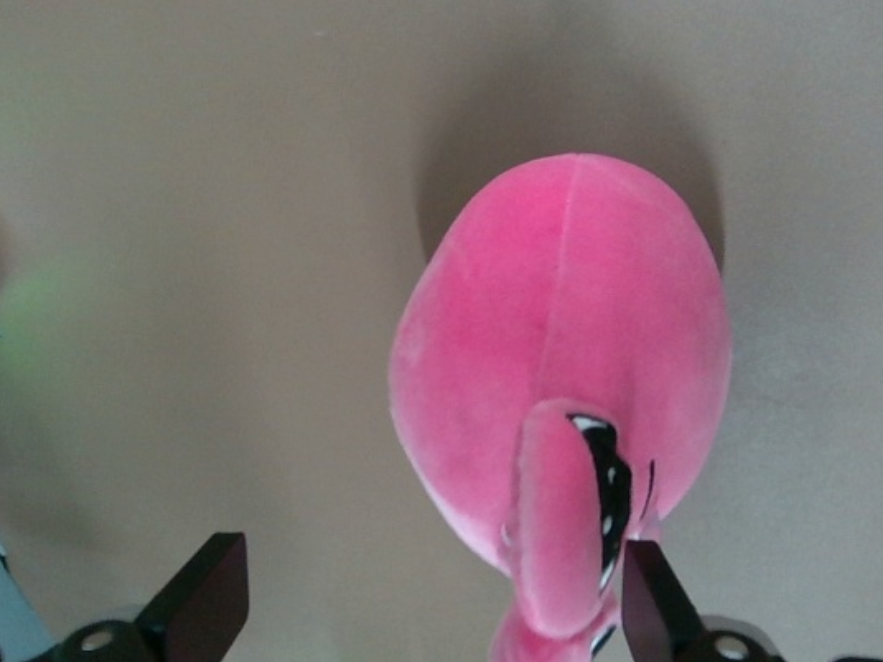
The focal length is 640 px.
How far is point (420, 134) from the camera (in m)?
0.320
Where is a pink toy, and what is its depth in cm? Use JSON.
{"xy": [562, 363], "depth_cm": 19.6}
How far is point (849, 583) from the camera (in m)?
0.361
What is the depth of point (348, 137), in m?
0.334
